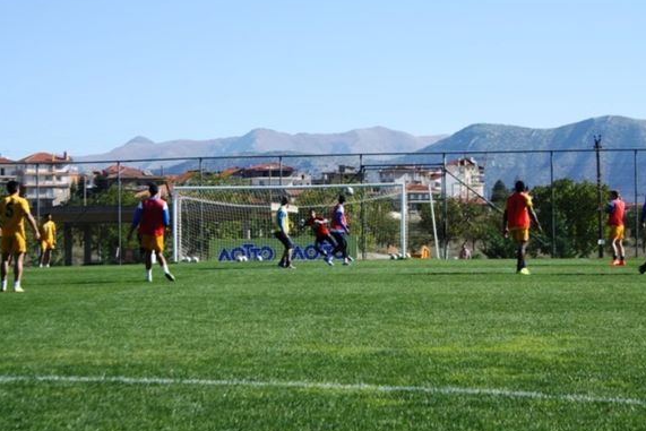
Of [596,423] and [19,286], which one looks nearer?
[596,423]

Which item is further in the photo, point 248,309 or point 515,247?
point 515,247

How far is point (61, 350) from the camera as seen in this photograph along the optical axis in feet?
28.6

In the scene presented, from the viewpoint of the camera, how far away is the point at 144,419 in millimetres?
5848

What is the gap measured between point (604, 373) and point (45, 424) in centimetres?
374

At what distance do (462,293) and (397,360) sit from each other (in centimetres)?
705

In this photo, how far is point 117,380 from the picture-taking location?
7088 millimetres

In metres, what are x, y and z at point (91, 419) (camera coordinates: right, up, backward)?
(-1.30, -1.14, -5.86)

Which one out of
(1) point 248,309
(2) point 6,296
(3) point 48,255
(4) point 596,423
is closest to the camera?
(4) point 596,423

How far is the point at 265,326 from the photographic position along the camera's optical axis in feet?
34.0

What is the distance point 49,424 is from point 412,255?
133 feet

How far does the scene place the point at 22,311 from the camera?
1266 cm

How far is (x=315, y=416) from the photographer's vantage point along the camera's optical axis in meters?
5.87

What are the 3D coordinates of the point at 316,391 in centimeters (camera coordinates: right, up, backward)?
(-4, -112, -660)

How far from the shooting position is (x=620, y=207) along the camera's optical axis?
27154 millimetres

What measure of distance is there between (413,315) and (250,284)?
697cm

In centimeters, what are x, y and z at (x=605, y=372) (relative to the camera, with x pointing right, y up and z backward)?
(195, -109, -720)

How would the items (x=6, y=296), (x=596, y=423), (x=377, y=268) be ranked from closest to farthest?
1. (x=596, y=423)
2. (x=6, y=296)
3. (x=377, y=268)

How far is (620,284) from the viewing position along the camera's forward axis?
16803 mm

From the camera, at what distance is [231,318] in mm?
11258

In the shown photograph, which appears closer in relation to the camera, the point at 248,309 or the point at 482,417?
the point at 482,417

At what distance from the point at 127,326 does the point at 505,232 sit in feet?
38.5

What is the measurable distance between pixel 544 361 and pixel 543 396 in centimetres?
143
